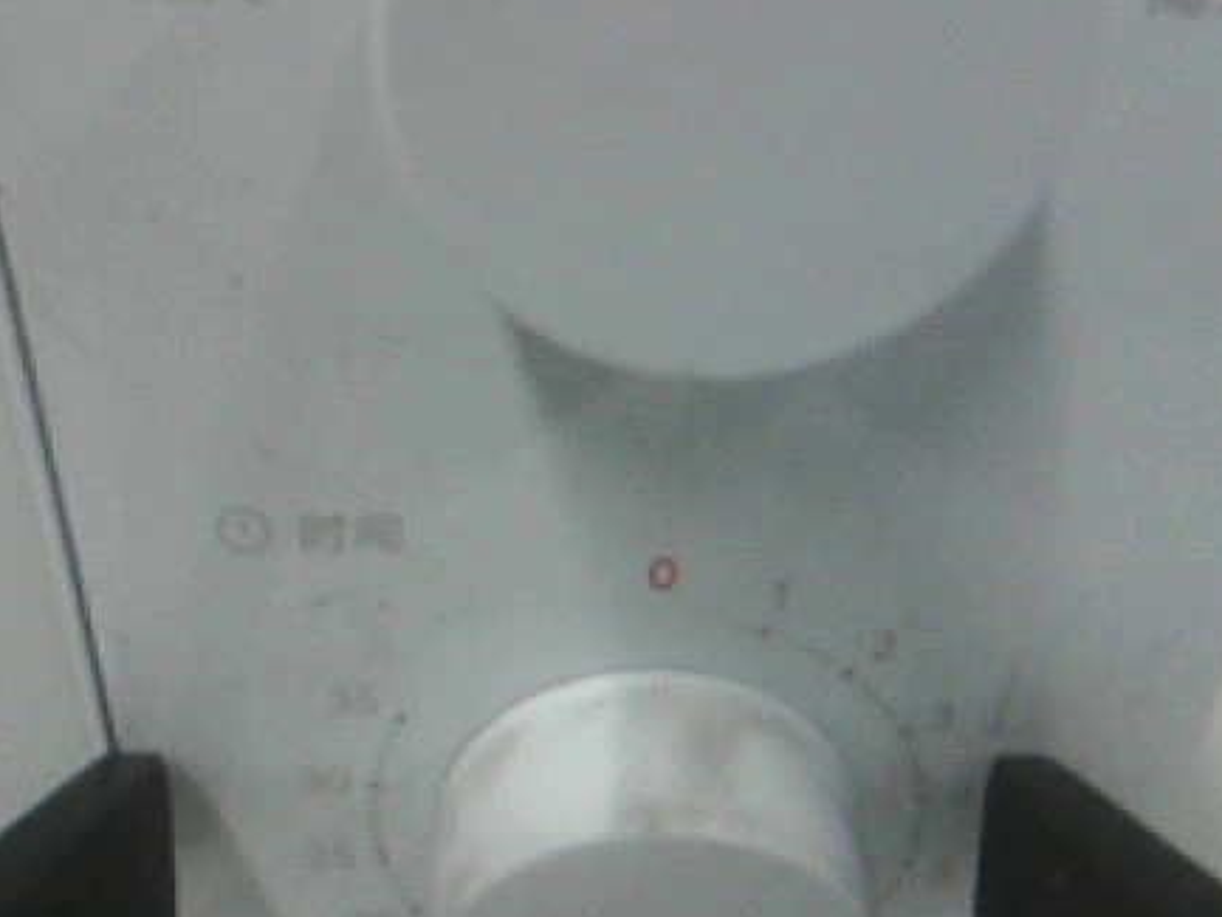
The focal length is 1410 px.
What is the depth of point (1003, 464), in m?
0.104
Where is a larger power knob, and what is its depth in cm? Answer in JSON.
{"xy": [737, 100], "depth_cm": 7.2}
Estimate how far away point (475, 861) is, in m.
0.110
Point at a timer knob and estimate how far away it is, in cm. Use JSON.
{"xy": [639, 881], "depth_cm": 10.6}
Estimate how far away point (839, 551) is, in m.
0.109
